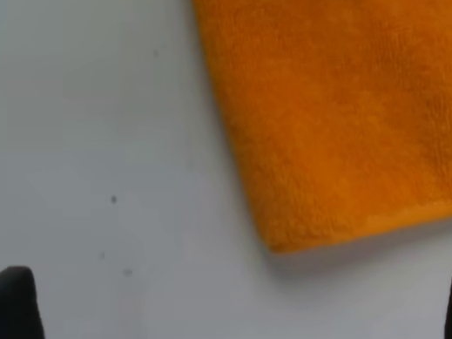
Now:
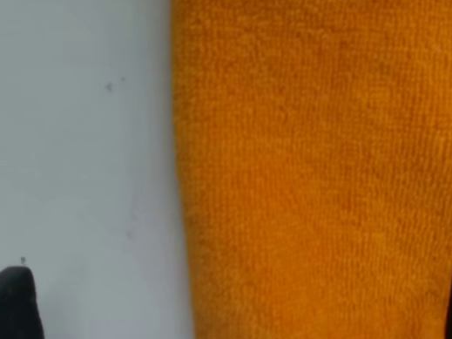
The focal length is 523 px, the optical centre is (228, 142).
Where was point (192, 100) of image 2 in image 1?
[216, 40]
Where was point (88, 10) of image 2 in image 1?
out of view
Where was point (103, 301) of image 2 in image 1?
[180, 214]
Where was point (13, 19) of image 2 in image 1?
[84, 15]
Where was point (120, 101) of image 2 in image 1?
[166, 58]
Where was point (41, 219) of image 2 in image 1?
[124, 158]
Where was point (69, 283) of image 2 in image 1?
[152, 205]
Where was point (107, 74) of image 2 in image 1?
[154, 40]
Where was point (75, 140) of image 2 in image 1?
[139, 93]
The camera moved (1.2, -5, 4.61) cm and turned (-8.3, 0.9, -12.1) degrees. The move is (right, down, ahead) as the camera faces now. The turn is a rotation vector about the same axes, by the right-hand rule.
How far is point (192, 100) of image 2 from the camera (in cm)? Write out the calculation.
In image 1: (216, 40)
Lens distortion: small
Without the rotation = (216, 40) rotated by (8.3, -0.9, 12.1) degrees = (238, -42)
Disparity in y = -42 - 100 = -142 px
Pixels from centre = -42 - 142 = -184 px
Depth = (focal length × move down - pixels from centre × move ahead) / disparity = (523 × (-5) - (-184) × 4.61) / (-142) = (-2615 - (-848.24)) / (-142) = -1766.76 / (-142) = 12.4 cm
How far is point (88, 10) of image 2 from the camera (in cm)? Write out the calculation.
In image 1: out of view, so can't triangulate
Depth ≈ 12.7 cm
